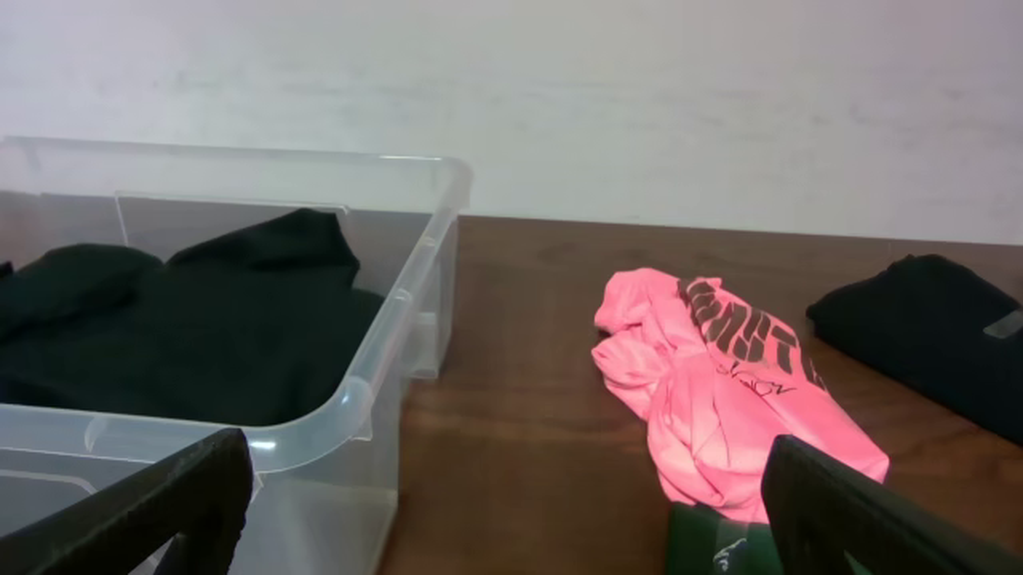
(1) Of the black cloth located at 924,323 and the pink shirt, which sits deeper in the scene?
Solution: black cloth
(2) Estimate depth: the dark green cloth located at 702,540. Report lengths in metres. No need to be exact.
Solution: 0.24
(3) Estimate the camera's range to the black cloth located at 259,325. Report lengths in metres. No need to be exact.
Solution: 0.31
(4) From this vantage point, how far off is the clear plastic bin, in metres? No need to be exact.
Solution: 0.19
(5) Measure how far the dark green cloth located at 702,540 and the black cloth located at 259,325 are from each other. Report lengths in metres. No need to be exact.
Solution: 0.27
